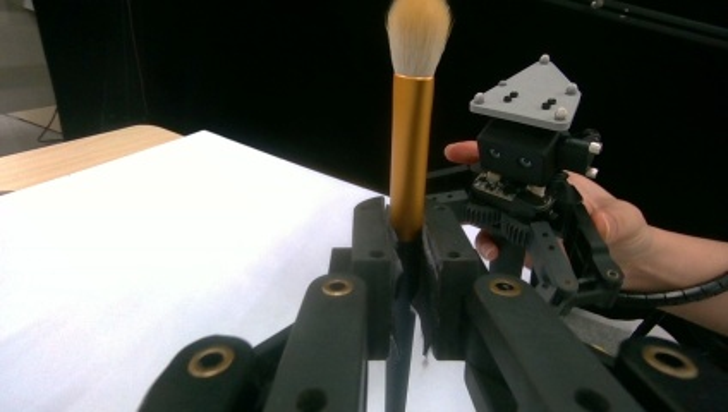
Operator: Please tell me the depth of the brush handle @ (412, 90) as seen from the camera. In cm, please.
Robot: It's roughly 8.0 cm from the lens.
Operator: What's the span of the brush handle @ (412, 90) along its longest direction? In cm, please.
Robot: 4.0 cm end to end.
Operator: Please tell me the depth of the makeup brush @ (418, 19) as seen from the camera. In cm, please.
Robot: It's about 7.4 cm away.
